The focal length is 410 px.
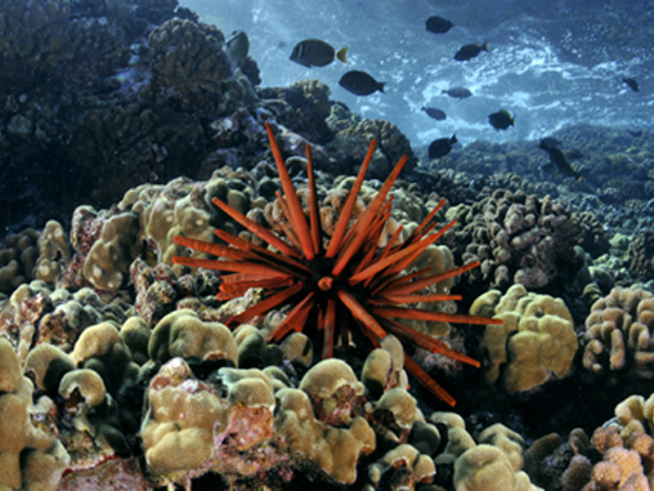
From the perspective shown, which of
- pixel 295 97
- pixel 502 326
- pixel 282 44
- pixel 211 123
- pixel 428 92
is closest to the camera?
pixel 502 326

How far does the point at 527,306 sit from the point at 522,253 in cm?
103

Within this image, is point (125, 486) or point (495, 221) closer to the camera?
point (125, 486)

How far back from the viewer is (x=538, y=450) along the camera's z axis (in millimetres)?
2341

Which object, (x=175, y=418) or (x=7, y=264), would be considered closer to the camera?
(x=175, y=418)

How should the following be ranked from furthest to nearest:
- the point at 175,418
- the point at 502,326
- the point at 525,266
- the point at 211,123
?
1. the point at 211,123
2. the point at 525,266
3. the point at 502,326
4. the point at 175,418

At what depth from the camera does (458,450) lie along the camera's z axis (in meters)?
1.65

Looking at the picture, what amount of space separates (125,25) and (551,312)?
9.25 meters

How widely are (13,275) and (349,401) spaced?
187 inches

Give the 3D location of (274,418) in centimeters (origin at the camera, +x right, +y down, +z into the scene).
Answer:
(-16, 53, 126)

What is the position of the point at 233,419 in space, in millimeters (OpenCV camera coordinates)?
(-263, 495, 1179)

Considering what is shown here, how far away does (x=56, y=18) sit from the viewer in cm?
717

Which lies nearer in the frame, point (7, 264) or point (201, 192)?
point (201, 192)

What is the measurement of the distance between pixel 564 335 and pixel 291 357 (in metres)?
2.11

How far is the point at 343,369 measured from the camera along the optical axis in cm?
139

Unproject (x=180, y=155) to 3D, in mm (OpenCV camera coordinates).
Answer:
(-2255, -1403, 6494)

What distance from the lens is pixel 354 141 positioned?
7.78m

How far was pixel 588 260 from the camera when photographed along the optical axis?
518cm

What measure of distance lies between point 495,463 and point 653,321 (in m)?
2.66

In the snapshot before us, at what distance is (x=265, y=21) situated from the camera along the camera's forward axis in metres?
35.9

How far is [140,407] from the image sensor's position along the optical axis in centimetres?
136

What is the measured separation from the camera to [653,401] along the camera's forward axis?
251 centimetres

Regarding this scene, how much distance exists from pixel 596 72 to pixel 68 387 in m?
40.9
